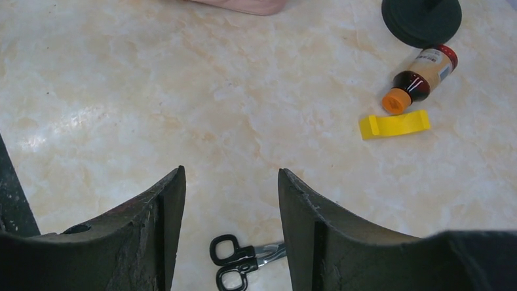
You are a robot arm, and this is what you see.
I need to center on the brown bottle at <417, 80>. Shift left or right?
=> Looks like right.
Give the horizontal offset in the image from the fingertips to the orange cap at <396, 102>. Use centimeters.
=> Best guess: 19.1 centimeters right.
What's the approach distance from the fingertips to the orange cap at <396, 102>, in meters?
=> Roughly 0.165 meters ahead of the tips.
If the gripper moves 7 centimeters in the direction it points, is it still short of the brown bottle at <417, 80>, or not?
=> yes
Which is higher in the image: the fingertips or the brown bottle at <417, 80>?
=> The brown bottle at <417, 80> is higher in the image.
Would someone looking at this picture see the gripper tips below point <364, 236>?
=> No.
